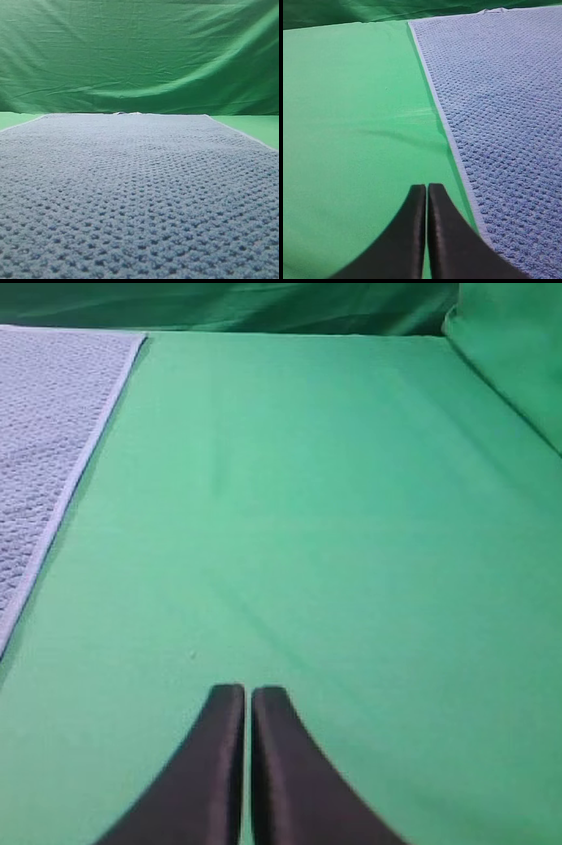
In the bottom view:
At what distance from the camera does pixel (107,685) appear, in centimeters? 29
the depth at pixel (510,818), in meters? 0.26
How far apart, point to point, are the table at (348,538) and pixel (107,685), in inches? 7
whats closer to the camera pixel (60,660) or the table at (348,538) pixel (60,660)
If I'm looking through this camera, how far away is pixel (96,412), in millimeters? 496
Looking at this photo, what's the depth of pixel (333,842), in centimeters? 7
